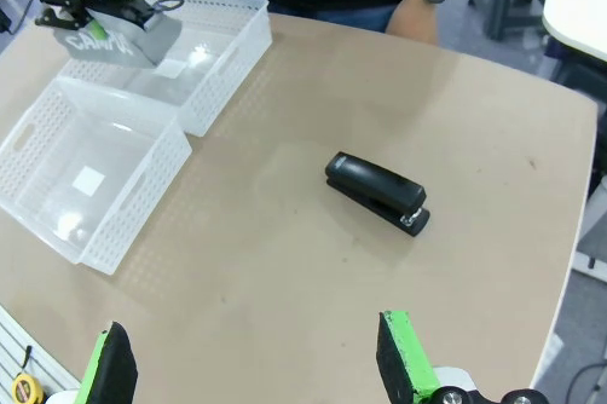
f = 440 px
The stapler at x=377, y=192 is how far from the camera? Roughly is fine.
0.43 metres
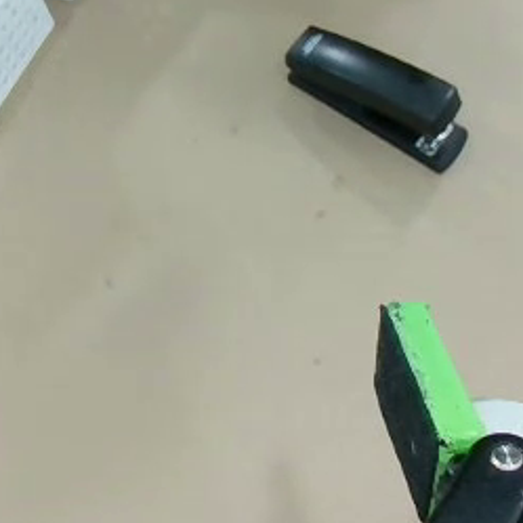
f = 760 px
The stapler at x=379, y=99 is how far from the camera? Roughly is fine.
0.43 metres
